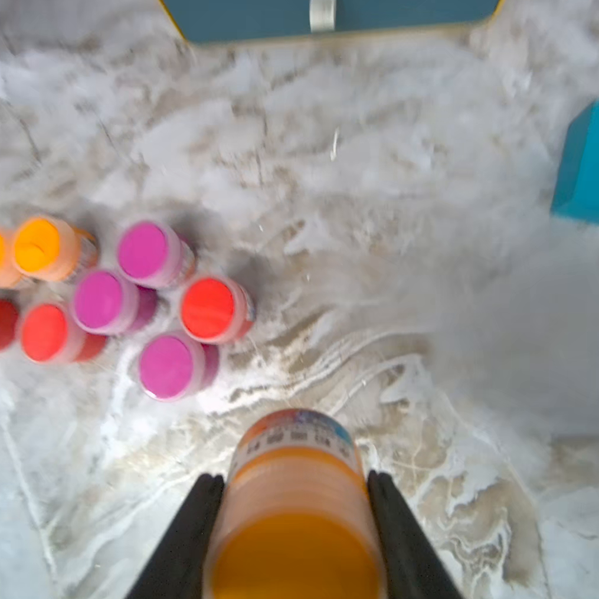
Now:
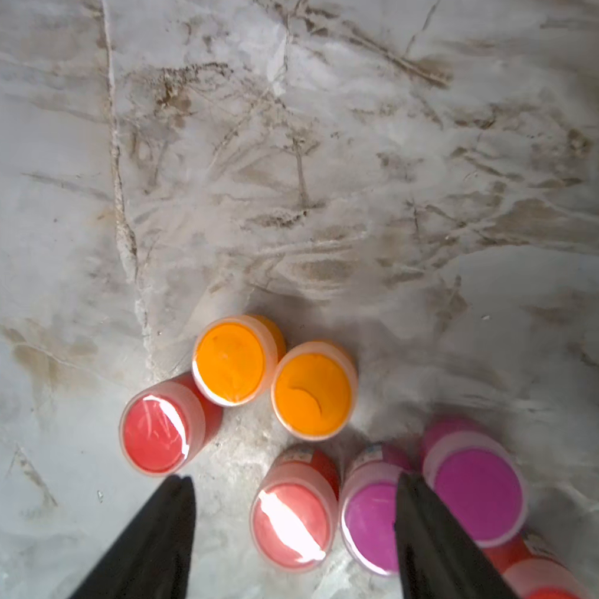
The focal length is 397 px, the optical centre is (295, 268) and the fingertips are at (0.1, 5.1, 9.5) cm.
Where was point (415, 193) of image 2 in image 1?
[101, 117]
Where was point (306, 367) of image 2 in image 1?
[31, 231]
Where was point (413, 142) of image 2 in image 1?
[92, 88]
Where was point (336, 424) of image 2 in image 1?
[54, 255]
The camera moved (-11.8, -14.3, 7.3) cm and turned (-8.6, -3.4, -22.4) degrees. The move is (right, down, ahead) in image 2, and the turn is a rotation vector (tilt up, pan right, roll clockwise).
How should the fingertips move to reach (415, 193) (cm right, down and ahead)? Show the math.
Match in image 1: (101, 117)
Lens distortion: small
With the camera's turn undone = (101, 117) rotated by (8.6, 3.4, 22.4) degrees = (201, -14)
Disparity in x = 201 - 415 = -214 px
Pixels from centre = 201 - 295 = -94 px
Depth = (focal length * move right - pixels from centre * move ahead) / disparity = (397 * (-11.8) - (-94) * 7.3) / (-214) = (-4684.6 - (-686.2)) / (-214) = -3998.4 / (-214) = 18.7 cm
Right of the camera ~ 5.6 cm
Down from the camera ~ -3.2 cm
From the fingertips = (right, down, depth) - fingertips = (5.6, -3.2, 18.7) - (0.1, 5.1, 9.5) = (5.5, -8.3, 9.2) cm
Would the fingertips close on that exact spot? no
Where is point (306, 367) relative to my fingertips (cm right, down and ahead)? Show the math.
Match in image 1: (31, 231)
Lens distortion: small
With the camera's turn undone = (31, 231) rotated by (8.6, 3.4, 22.4) degrees = (98, 78)
Disparity in y = 78 - 367 = -289 px
Pixels from centre = 78 - 268 = -190 px
Depth = (focal length * move down - pixels from centre * move ahead) / disparity = (397 * (-14.3) - (-190) * 7.3) / (-289) = (-5677.1 - (-1387)) / (-289) = -4290.1 / (-289) = 14.8 cm
Right of the camera ~ 0.4 cm
Down from the camera ~ 3.5 cm
From the fingertips = (right, down, depth) - fingertips = (0.4, 3.5, 14.8) - (0.1, 5.1, 9.5) = (0.3, -1.6, 5.3) cm
Would the fingertips close on that exact spot? no
